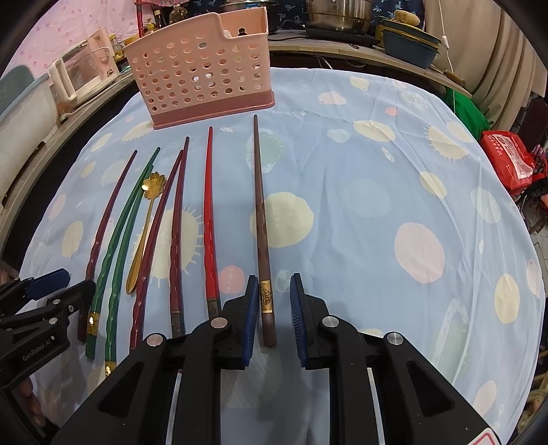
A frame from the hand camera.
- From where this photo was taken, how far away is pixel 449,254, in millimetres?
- Roughly 123 mm
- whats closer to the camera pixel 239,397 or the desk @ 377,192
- Pixel 239,397
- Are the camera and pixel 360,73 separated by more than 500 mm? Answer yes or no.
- No
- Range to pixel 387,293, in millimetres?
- Roughly 117 mm
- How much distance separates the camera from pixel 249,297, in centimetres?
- Roughly 9.7 cm
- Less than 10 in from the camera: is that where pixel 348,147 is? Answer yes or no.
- Yes
